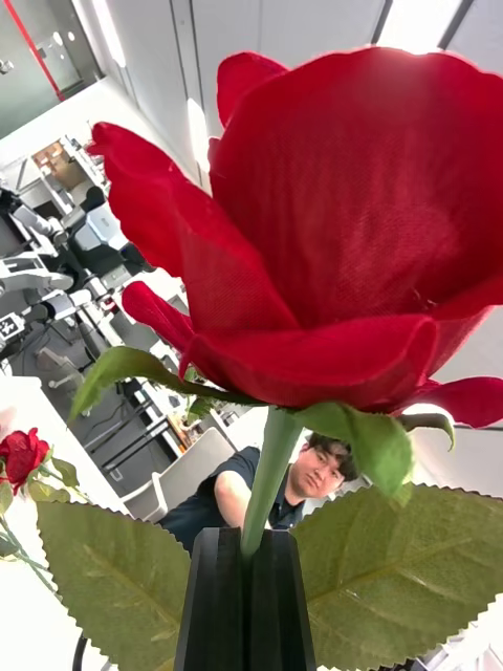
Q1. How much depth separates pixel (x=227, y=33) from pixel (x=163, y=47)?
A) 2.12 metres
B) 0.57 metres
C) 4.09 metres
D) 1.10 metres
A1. D

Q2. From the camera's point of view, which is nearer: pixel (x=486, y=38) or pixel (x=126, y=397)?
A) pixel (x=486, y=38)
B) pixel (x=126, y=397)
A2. A

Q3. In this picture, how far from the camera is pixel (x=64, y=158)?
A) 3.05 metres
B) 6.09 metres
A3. B

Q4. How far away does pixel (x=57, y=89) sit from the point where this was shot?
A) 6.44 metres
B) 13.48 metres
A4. A

